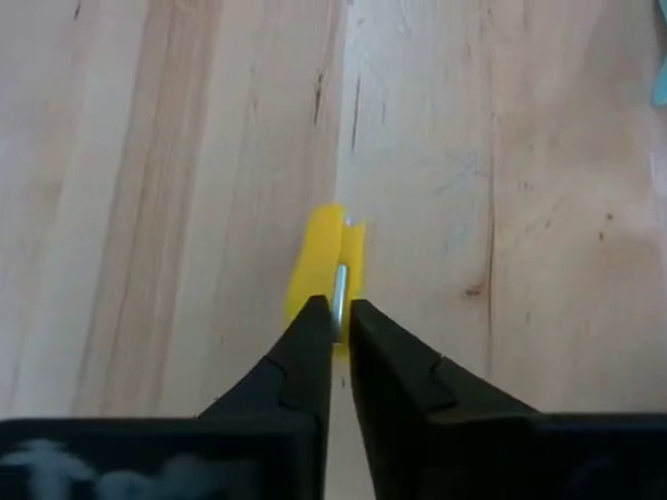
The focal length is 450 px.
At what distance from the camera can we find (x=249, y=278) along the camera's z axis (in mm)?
115

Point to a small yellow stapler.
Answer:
(324,264)

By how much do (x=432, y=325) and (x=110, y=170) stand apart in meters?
0.096

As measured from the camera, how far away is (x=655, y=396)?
111 mm

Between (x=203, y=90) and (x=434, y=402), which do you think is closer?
(x=434, y=402)

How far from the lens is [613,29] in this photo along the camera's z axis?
0.130m

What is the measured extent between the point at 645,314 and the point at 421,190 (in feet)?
0.202

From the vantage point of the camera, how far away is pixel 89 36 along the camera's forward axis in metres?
0.134

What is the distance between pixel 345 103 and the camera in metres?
0.127

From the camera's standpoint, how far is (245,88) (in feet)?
0.419

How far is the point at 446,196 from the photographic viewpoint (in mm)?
122

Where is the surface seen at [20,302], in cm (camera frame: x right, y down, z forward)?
(-8.3, 1.4, 11.4)

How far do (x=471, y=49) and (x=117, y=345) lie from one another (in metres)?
0.125

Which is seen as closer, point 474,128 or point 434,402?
point 434,402

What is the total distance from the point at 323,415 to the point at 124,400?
72 mm

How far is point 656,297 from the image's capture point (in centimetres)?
11.5

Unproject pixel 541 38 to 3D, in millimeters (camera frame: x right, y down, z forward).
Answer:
(58, -60, 130)

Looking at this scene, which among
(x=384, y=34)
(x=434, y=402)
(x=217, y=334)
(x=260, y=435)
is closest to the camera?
(x=260, y=435)
